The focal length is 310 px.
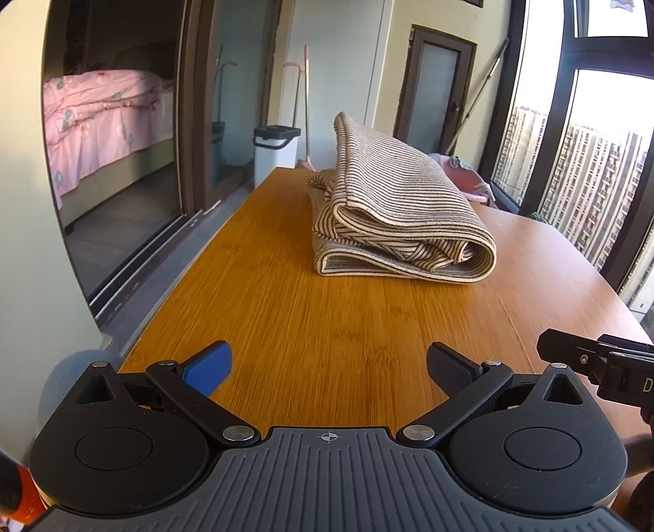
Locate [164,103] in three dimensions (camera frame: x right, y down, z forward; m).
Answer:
(-0.952, -0.974, 1.418)

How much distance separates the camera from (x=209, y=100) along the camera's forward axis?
1.03m

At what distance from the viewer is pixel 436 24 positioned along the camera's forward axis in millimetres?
1350

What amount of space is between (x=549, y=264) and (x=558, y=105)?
1.25m

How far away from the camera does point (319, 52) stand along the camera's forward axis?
1.55 metres

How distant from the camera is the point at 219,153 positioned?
158.7cm

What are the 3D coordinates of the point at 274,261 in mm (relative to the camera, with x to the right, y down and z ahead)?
(-42, -6, 250)

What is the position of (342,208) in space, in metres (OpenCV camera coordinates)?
(0.012, -0.044, 0.219)

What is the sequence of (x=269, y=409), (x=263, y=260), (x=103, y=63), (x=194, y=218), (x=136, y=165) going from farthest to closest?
1. (x=103, y=63)
2. (x=136, y=165)
3. (x=194, y=218)
4. (x=263, y=260)
5. (x=269, y=409)

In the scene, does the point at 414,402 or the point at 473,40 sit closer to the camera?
the point at 414,402

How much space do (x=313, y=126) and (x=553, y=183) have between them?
4.790ft

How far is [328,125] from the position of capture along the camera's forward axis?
1812mm

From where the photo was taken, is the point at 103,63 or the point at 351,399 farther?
the point at 103,63

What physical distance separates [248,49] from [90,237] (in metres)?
1.41

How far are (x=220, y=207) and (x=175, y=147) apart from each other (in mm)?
413

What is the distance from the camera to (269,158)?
1.44 metres

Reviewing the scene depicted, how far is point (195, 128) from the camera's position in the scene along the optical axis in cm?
106.1

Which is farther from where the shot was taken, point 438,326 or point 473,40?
point 473,40

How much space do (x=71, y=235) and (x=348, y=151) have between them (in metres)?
1.45

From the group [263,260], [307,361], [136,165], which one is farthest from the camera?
[136,165]

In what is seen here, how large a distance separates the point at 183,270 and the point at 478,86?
1.97m

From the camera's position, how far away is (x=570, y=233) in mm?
972

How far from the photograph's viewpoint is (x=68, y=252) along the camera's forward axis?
465 mm
